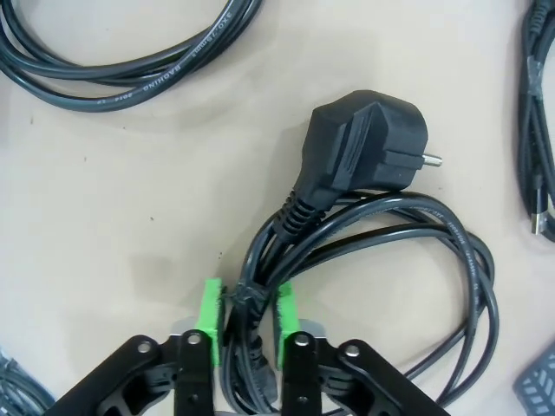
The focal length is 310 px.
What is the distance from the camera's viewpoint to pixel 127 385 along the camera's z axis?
0.077 m

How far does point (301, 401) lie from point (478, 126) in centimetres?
14.3

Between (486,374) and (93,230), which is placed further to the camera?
(486,374)

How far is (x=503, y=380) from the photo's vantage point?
191 millimetres

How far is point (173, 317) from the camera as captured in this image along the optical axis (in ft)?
0.536

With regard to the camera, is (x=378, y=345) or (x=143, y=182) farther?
(x=378, y=345)

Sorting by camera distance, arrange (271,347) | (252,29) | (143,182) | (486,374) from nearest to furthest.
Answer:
(252,29) < (143,182) < (271,347) < (486,374)

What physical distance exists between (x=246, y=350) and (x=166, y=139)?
0.333ft

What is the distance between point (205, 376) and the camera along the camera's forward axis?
0.265 feet

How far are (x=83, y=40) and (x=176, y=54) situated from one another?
5.5 cm

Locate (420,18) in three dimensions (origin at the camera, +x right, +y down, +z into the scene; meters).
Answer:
(0.065, -0.090, 0.114)

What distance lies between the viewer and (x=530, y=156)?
0.402ft

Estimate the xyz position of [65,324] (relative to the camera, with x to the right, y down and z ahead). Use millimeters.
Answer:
(-143, 73, 169)

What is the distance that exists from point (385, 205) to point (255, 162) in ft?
0.191

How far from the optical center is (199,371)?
0.083 meters

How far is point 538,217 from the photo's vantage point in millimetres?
129

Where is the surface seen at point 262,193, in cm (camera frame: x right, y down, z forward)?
(-0.7, -1.0, 14.1)

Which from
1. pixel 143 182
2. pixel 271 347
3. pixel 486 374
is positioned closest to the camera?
pixel 143 182

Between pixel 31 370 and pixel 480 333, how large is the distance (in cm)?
35.9

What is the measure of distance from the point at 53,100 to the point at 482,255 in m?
0.233

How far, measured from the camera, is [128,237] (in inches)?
5.82

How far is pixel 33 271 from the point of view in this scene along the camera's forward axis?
0.156 meters

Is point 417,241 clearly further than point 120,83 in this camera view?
Yes
